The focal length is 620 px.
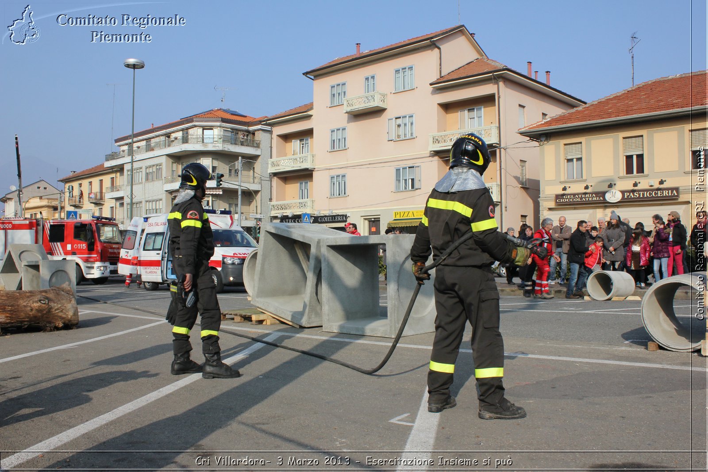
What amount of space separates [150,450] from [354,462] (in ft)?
4.31

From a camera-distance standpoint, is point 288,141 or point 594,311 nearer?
point 594,311

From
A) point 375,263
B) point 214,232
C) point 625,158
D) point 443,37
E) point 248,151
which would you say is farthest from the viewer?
point 248,151

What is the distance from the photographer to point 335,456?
12.4ft

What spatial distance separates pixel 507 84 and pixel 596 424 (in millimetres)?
33339

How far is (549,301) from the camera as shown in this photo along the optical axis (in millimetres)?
13539

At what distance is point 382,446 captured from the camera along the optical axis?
393 cm

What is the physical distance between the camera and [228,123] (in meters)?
59.2

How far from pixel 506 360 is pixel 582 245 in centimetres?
801

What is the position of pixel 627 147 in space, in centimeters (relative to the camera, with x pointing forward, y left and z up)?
(2927, -1298, 418)

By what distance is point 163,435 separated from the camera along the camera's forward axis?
13.8ft

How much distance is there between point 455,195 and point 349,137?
38725mm

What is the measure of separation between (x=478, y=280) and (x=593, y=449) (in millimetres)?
1389

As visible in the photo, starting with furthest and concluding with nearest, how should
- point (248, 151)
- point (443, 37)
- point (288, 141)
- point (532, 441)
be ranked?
point (248, 151), point (288, 141), point (443, 37), point (532, 441)

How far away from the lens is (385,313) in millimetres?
10750

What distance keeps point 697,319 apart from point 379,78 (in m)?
34.7

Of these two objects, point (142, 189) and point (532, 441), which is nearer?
point (532, 441)

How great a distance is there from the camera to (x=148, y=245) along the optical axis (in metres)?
20.0

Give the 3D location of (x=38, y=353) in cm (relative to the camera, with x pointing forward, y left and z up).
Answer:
(776, 397, -148)

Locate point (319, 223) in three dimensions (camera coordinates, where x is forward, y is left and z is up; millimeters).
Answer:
(44875, 2495, 933)

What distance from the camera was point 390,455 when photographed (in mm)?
3750

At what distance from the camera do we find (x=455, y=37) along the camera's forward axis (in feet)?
131

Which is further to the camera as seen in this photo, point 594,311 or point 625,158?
point 625,158
